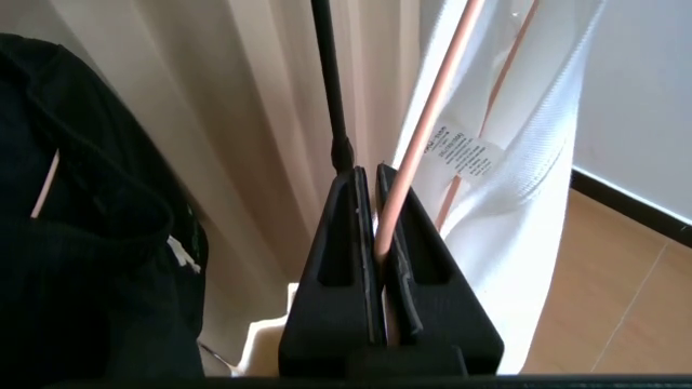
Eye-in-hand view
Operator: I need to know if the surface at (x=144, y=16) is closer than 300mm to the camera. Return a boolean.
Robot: false
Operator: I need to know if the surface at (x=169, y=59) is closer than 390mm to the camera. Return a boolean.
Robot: false
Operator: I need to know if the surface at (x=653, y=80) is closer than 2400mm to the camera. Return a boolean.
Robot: true
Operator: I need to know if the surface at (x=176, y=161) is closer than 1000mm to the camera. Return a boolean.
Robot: true
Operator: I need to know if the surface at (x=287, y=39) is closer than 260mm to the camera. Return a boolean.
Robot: false
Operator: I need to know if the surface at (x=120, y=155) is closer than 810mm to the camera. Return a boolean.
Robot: true
